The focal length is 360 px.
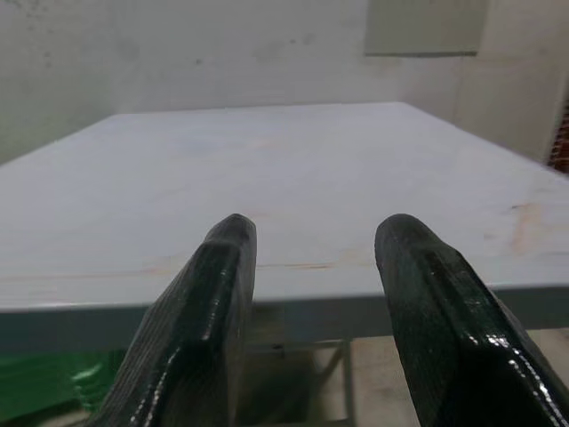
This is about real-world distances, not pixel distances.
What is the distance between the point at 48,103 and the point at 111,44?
9.39 inches

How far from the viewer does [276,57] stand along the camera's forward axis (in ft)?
3.02

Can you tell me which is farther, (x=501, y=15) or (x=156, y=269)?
(x=501, y=15)

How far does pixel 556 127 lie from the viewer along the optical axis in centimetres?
101.9

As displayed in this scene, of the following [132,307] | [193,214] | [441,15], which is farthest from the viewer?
[441,15]

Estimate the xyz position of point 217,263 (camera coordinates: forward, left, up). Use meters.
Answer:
(0.070, 0.013, -0.011)

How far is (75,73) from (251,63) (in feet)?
1.49

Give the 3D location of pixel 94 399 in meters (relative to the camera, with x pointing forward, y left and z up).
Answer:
(0.926, 0.491, -0.497)

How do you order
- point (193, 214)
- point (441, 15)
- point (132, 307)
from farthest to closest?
point (441, 15)
point (193, 214)
point (132, 307)

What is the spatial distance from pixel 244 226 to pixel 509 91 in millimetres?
1120

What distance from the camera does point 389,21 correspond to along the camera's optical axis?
89.1 centimetres

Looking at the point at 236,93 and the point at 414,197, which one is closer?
the point at 414,197

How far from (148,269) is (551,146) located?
1.18m

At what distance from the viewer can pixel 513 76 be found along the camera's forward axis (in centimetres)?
95.2

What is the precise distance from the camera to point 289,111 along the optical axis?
0.87 m

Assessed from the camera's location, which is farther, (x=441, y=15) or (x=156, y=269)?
(x=441, y=15)

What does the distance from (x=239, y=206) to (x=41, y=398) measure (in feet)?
2.94

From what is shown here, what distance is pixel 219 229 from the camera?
0.09 m

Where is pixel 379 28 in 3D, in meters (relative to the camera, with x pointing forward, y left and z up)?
(0.897, -0.235, 0.447)

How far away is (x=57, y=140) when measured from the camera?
99.0 centimetres

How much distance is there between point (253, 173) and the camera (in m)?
0.48

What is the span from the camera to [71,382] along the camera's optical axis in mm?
909

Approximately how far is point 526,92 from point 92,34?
3.743ft
